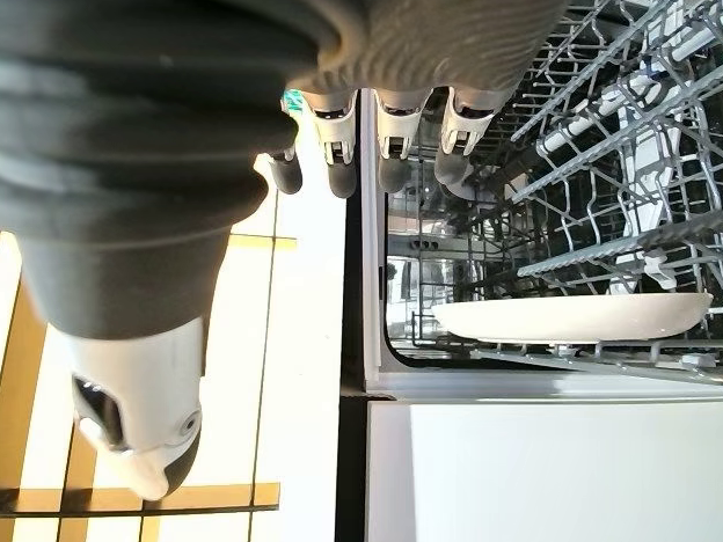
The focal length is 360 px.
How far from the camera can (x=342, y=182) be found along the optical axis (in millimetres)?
176

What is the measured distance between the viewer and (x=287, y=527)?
22.3 centimetres

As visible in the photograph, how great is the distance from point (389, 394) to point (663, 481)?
0.251 meters

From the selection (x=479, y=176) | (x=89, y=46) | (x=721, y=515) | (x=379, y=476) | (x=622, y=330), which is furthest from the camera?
(x=479, y=176)

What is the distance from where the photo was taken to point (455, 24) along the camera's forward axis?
0.069 metres

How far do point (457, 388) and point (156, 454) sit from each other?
0.962 feet

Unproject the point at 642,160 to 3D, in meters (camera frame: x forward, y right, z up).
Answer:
(0.345, 0.248, 0.097)

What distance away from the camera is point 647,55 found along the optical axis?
1.027 ft

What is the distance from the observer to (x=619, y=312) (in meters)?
0.200

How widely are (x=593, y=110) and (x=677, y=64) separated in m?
0.068

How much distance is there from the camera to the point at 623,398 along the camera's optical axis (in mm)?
365

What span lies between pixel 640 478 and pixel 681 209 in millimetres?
229

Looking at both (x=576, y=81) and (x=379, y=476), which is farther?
(x=576, y=81)

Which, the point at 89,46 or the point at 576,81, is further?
the point at 576,81

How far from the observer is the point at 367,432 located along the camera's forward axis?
0.884 feet

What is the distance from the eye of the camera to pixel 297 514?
224mm

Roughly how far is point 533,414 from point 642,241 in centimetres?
15.3

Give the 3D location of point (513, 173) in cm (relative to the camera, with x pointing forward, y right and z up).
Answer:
(50.0, 19.8, 12.7)

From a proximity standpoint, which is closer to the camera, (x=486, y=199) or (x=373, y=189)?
(x=373, y=189)

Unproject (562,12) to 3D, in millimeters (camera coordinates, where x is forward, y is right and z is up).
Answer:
(74, 38, 49)

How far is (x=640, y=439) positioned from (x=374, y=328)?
251mm

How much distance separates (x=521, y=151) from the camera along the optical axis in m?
0.470

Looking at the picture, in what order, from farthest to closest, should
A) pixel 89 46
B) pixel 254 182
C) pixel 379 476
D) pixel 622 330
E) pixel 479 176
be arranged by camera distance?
pixel 479 176, pixel 379 476, pixel 622 330, pixel 254 182, pixel 89 46
